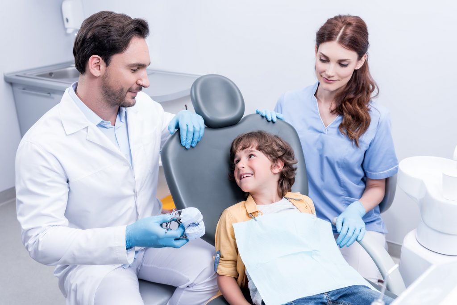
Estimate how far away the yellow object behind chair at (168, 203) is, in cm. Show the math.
Edge pixels: (165, 196), (170, 211)
Actual size: about 8.4 cm
Size in pixels = sqrt((170 - 165)^2 + (211 - 196)^2) = 16 px
Focal length: about 430 px
Distance = focal length * actual size / size in pixels = 430 * 8.4 / 16 = 225.8 cm
